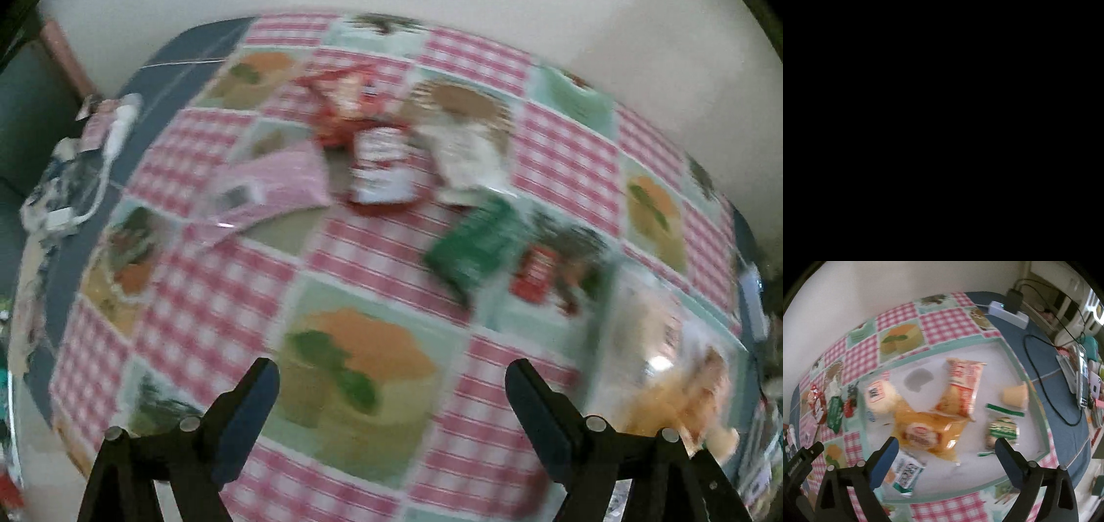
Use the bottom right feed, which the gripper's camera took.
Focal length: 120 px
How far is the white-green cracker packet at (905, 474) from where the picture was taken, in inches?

5.7 inches or so.

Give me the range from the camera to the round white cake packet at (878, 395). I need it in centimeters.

16.6 centimeters, roughly.

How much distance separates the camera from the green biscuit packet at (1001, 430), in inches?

6.3 inches, roughly.

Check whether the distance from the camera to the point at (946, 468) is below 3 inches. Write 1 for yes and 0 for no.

0

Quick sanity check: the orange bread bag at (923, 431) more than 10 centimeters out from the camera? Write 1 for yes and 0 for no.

1

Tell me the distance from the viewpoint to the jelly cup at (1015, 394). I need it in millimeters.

Close to 161 millimeters.

